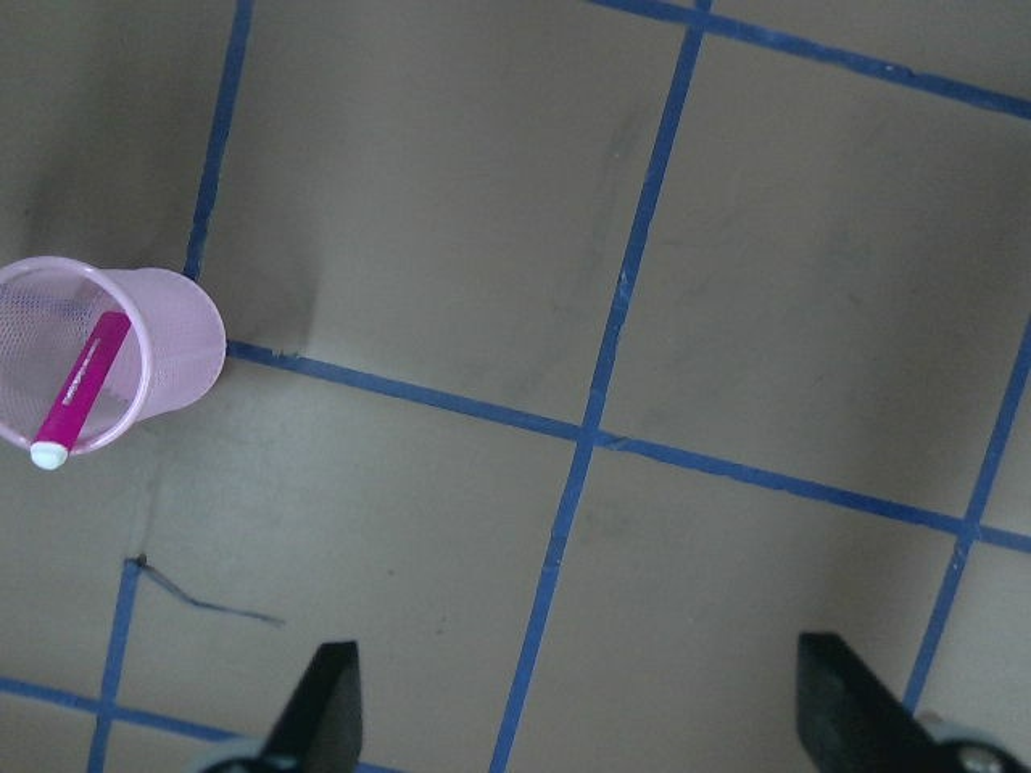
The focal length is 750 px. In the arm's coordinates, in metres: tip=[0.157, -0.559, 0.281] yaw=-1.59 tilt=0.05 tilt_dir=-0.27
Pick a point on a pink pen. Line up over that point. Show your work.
Pink pen: at (52, 446)
Going straight down, the gripper lands at: (538, 457)
Offset right in the picture ≈ -0.216 m
Offset up in the picture ≈ 0.028 m
Picture right, in the arm's axes = (cos(yaw), sin(yaw)) = (cos(-1.59), sin(-1.59)) = (-0.019, -1.000)
Picture up, in the arm's axes = (-sin(yaw), cos(yaw)) = (1.000, -0.019)
Move = offset right × picture right + offset up × picture up = -0.216 × (-0.019, -1.000) + 0.028 × (1.000, -0.019) = (0.032, 0.215) m
Goal = tip + move = (0.157, -0.559) + (0.032, 0.215) = (0.189, -0.344) m
Distance to move = √(0.032² + 0.215²) = 0.217 m
Lined up before moving (within 0.02 m)? 0.217 ≥ 0.02, so no
